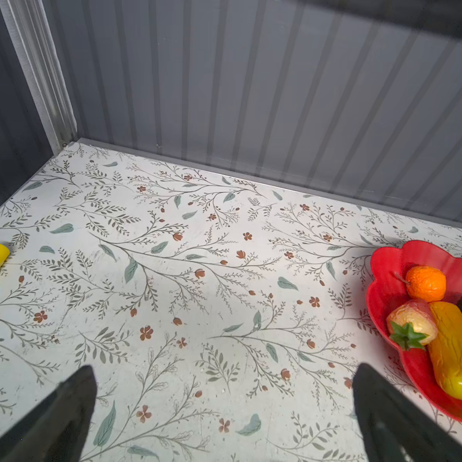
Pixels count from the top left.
Question: Using screen coordinates where y increases downward, is the dy needed to move a cursor from the small orange seen at (424, 278) to the elongated yellow-orange fruit seen at (452, 350) positive or negative?
Answer: positive

Question: Suppose the robot wants the elongated yellow-orange fruit seen at (452, 350) to leave its view as fast as possible. Should it rotate the camera right or left?
Answer: left

Question: The small orange seen at (424, 278) sits toward which compass direction, east or west, if this photo was taken with the camera level and looking south?
Answer: west

